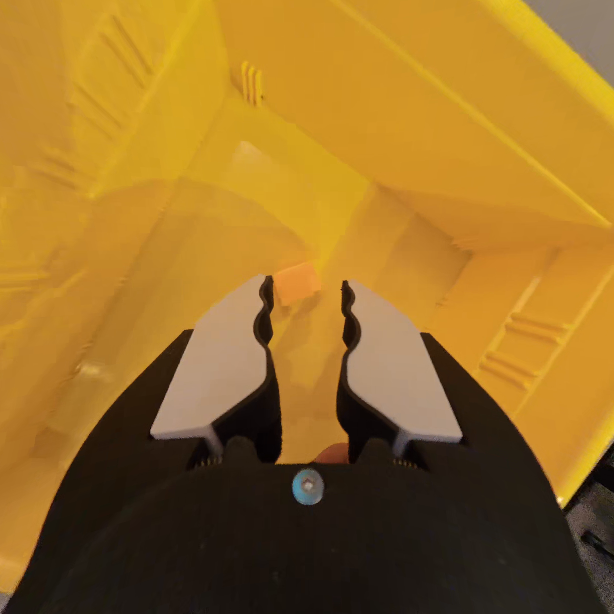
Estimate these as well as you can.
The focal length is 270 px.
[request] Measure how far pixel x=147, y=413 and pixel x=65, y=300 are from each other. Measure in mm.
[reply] 100 mm
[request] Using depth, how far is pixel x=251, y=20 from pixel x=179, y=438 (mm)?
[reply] 151 mm
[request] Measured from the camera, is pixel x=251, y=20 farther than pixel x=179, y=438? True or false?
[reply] true
